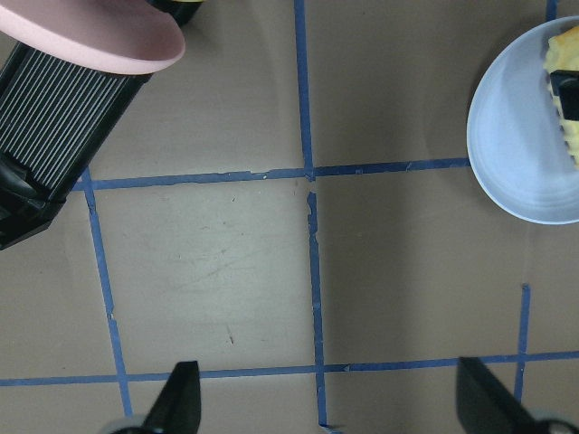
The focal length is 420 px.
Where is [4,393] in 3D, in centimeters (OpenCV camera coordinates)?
(-35.5, 21.6, 51.4)

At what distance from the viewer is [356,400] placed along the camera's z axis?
20.14 inches

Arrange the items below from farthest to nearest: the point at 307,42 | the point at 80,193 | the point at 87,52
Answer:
the point at 80,193 > the point at 307,42 > the point at 87,52

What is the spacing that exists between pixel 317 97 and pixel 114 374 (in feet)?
1.32

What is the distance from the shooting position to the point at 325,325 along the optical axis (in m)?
0.49

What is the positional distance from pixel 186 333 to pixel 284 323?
0.12 m

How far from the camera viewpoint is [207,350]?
1.634 ft

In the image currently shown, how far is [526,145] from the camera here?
43.7 centimetres

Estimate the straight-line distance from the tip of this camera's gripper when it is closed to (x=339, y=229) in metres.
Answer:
0.31

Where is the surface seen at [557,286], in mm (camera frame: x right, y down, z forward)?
(302, 77, 475)

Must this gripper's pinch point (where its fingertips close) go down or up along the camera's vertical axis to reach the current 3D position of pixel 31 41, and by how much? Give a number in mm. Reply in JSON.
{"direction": "up", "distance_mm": 163}

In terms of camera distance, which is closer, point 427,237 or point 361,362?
point 427,237

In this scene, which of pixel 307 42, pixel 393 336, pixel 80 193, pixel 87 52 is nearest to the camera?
pixel 87 52

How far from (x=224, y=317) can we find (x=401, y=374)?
0.727 ft

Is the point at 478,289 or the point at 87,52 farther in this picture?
the point at 478,289

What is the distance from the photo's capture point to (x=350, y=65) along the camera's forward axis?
1.378 feet

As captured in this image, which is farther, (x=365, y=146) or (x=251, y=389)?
(x=251, y=389)

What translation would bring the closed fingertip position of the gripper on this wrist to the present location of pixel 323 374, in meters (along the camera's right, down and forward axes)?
(0.025, 0.130, 0.343)

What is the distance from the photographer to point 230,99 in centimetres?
42.9

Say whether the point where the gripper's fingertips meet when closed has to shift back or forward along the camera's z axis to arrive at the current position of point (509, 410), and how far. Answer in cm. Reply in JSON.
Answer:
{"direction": "back", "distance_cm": 4.9}

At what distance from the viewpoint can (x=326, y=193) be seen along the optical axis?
45.1 cm

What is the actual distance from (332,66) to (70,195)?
31.0cm

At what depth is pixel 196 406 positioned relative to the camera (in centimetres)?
14.1

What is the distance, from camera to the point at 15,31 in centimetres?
24.1

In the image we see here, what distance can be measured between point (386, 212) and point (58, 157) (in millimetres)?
344

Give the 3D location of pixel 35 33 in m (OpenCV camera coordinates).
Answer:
(-0.149, -0.108, 0.242)

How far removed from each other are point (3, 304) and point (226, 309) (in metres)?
0.26
